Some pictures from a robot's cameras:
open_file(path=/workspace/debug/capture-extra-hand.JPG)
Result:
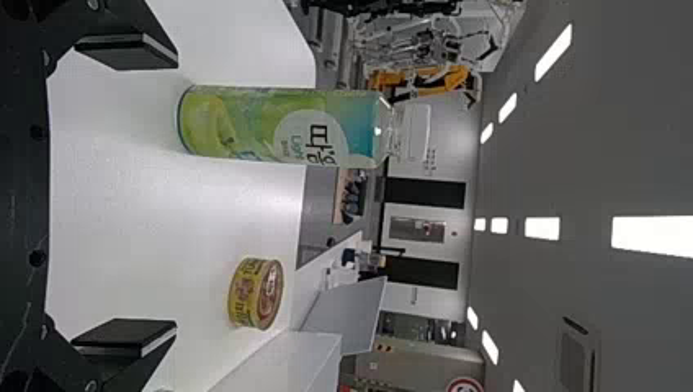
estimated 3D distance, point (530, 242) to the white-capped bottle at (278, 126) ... 5.91 m
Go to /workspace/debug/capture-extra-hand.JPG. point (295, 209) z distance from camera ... 0.55 m
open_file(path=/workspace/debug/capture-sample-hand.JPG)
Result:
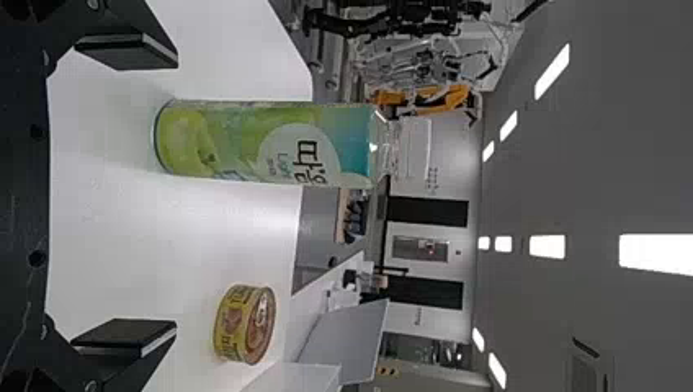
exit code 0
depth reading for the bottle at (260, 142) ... 0.22 m
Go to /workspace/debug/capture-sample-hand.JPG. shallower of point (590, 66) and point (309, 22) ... Point (309, 22)
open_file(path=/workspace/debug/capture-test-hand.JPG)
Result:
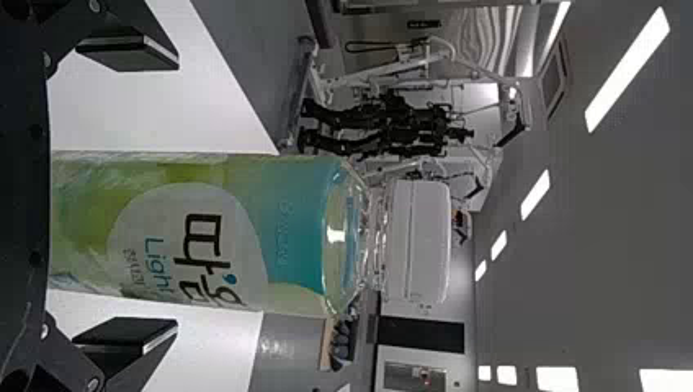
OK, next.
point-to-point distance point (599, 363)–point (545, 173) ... 2.67 m
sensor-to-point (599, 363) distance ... 3.35 m
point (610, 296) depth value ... 3.25 m
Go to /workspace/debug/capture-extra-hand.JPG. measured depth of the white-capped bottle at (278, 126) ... 0.24 m
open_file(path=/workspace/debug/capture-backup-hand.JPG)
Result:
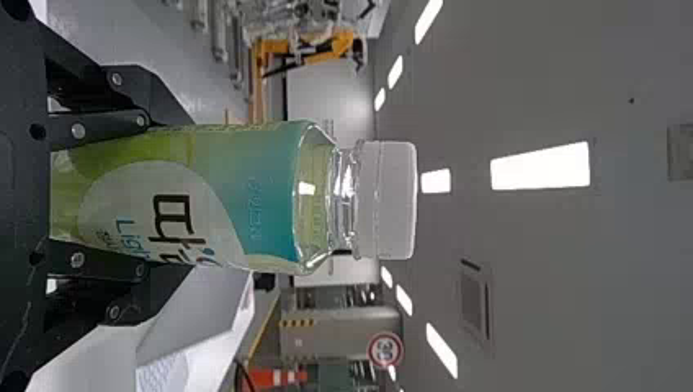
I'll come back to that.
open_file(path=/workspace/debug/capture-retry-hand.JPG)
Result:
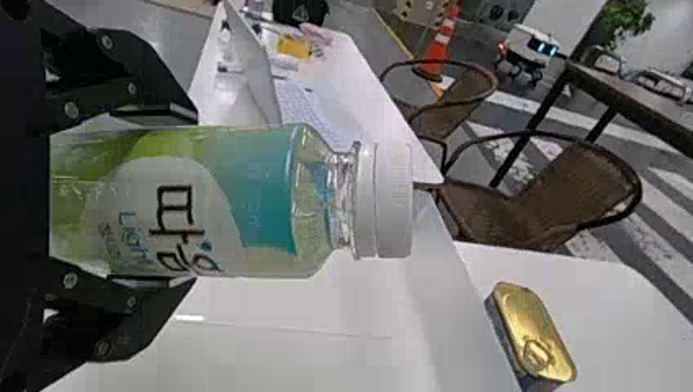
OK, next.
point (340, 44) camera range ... 1.52 m
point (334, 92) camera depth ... 1.07 m
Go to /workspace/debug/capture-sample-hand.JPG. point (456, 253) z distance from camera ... 10.18 m
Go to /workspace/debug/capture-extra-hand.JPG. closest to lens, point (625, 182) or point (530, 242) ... Point (625, 182)
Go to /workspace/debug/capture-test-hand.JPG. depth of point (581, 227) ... 3.93 m
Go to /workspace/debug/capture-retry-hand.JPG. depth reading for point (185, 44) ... 2.99 m
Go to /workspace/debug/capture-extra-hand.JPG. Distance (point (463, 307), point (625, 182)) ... 7.88 m
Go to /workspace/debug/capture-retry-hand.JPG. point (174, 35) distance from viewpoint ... 3.07 m
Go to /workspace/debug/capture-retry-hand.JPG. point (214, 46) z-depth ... 1.08 m
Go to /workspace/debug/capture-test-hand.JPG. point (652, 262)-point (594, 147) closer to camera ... Point (652, 262)
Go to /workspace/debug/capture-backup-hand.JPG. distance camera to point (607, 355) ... 2.06 m
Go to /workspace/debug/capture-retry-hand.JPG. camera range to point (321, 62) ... 1.26 m
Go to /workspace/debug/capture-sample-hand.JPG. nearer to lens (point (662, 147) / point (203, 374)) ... Point (203, 374)
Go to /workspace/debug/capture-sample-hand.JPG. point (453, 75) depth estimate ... 3.67 m
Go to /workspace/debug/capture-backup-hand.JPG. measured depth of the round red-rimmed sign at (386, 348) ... 4.48 m
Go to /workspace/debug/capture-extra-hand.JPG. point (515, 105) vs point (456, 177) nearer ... Point (515, 105)
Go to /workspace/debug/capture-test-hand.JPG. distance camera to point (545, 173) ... 5.14 m
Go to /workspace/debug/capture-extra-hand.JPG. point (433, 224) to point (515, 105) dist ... 4.39 m
